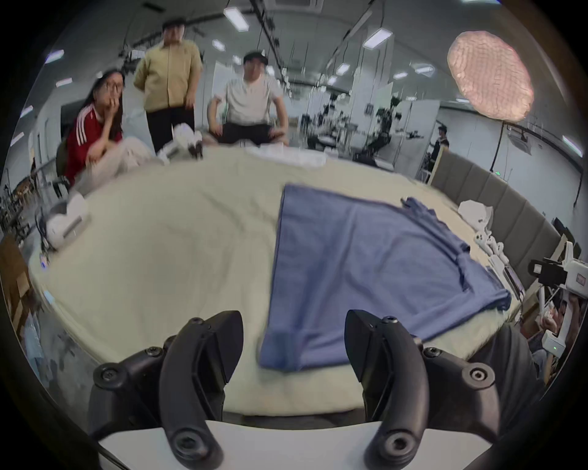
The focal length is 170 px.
**depth of the surface at column 306, row 196
Use centimeters. Return JSON.**
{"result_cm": 46.9}

**Find the depth of the surface at column 153, row 324. Use centimeters. Return JSON.**
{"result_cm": 15.0}

**Depth reading at the surface at column 250, row 103? Use centimeters. Return JSON.**
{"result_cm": 115.9}

**How far into the scene is the surface at column 385, row 198, counting from the camera? Use centimeters. Return JSON.**
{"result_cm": 60.2}

**Checking: how far is the surface at column 217, row 163 from my camera right now? Use centimeters. Return JSON.**
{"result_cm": 65.7}

**Estimate the distance from the camera to the surface at column 379, row 126. Use centimeters. Return JSON.**
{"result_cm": 233.4}

